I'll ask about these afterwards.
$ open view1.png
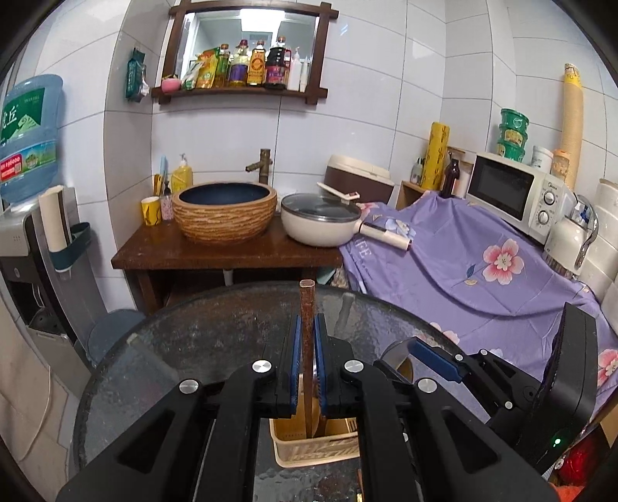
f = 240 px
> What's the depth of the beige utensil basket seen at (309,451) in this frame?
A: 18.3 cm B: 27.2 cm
A
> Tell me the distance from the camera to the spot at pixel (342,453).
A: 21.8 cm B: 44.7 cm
A
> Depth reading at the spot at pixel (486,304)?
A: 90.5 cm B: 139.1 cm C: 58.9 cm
C
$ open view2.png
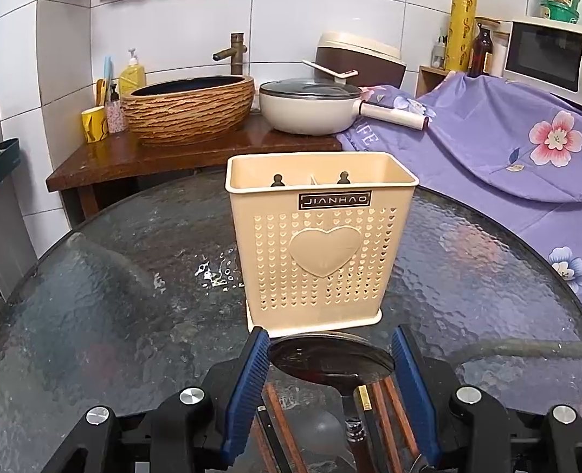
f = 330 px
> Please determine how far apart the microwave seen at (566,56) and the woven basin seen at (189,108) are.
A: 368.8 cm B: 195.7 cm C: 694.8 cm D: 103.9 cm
D
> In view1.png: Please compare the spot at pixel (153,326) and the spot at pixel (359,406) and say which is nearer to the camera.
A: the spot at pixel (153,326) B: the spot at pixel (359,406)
B
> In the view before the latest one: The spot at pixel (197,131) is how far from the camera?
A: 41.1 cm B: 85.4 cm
B
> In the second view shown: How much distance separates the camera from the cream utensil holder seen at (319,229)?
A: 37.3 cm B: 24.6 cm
B
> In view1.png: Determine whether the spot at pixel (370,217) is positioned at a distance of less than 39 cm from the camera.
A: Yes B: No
B
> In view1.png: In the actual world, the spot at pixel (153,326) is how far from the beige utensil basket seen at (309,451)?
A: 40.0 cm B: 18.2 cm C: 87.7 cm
A
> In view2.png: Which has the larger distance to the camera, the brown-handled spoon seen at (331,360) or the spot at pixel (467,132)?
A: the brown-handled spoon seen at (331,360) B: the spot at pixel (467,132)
B
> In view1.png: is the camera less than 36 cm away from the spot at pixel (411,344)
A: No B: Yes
B
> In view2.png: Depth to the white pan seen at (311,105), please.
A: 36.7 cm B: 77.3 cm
B
